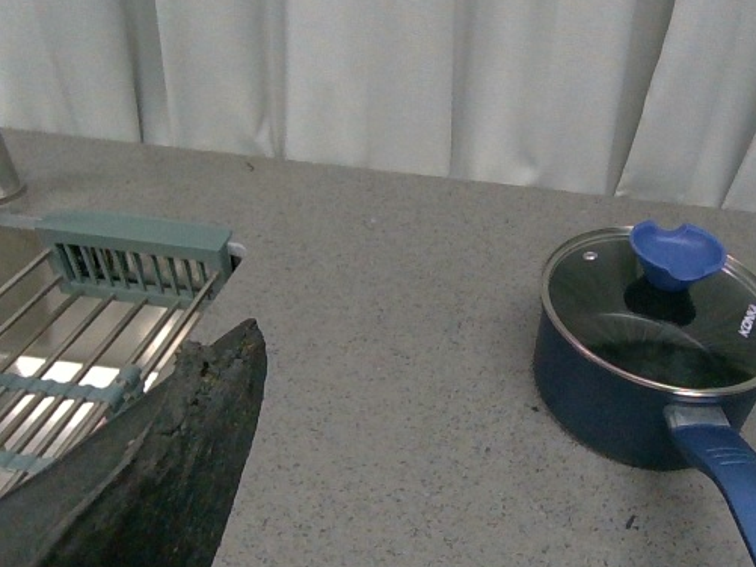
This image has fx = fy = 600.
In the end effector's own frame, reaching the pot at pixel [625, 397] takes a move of 3.6in right, 8.0in down and 7.3in forward.
